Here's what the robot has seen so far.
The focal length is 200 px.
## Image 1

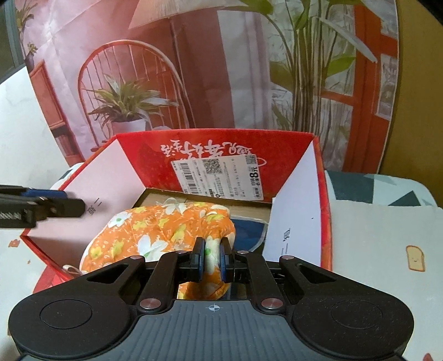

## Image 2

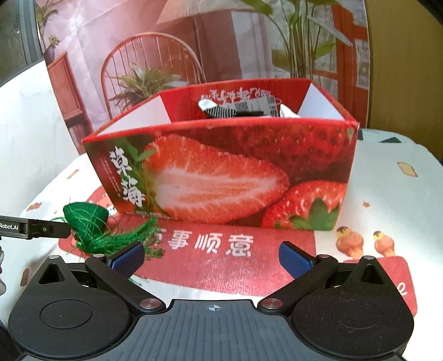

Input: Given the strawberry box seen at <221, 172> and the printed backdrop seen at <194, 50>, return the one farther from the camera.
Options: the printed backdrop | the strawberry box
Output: the printed backdrop
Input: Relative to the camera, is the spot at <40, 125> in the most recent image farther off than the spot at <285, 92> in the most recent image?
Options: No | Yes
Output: Yes
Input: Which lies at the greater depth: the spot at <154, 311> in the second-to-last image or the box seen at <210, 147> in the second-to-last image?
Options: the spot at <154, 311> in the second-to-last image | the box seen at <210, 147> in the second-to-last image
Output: the box seen at <210, 147> in the second-to-last image
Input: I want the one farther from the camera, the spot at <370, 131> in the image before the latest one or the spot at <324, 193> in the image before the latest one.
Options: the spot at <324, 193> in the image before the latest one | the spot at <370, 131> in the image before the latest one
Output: the spot at <370, 131> in the image before the latest one
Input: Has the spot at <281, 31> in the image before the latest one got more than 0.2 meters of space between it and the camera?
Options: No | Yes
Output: Yes
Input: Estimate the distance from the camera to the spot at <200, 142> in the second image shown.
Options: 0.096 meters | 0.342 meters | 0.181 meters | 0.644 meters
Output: 0.181 meters
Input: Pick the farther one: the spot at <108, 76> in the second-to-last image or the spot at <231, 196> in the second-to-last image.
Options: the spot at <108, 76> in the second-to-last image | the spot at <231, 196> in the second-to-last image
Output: the spot at <108, 76> in the second-to-last image
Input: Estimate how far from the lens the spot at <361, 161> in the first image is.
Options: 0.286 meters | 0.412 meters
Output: 0.412 meters
